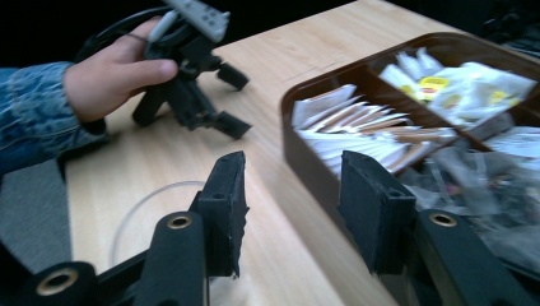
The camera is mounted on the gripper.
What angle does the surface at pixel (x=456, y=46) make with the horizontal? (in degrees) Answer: 73
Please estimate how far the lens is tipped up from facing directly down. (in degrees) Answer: 42
